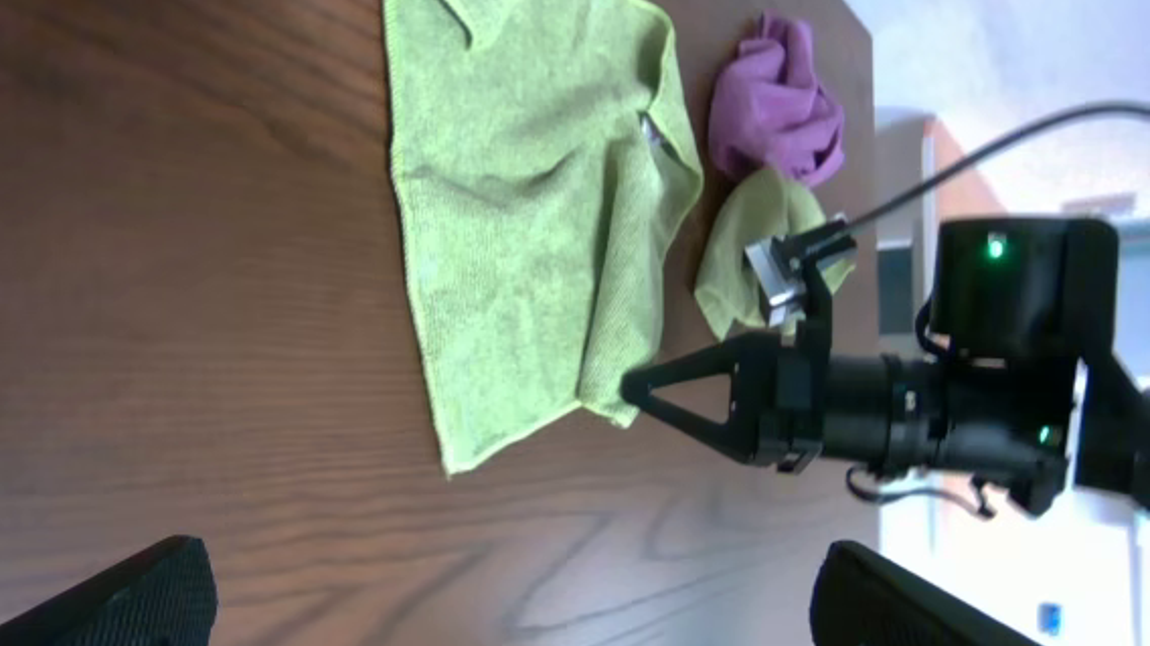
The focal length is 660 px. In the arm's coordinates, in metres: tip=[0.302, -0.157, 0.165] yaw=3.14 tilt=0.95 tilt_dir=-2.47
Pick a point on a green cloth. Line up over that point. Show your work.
Green cloth: pixel (545, 181)
Where the gripper would land: (105, 466)
Gap right in the picture ≈ 0.209 m
Gap up in the picture ≈ 0.143 m
Picture right, in the arm's axes = (cos(yaw), sin(yaw)) = (cos(3.14), sin(3.14)) = (-1.000, 0.002)
Picture up, in the arm's axes = (-sin(yaw), cos(yaw)) = (-0.002, -1.000)
Move = gap right × picture right + gap up × picture up = 0.209 × (-1.000, 0.002) + 0.143 × (-0.002, -1.000) = (-0.209, -0.143) m
Goal = tip + move = (0.302, -0.157) + (-0.209, -0.143) = (0.093, -0.300) m
Distance to move = √((-0.209)² + (-0.143)²) = 0.253 m
Lined up already (within 0.02 m)? 0.253 ≥ 0.02, so no
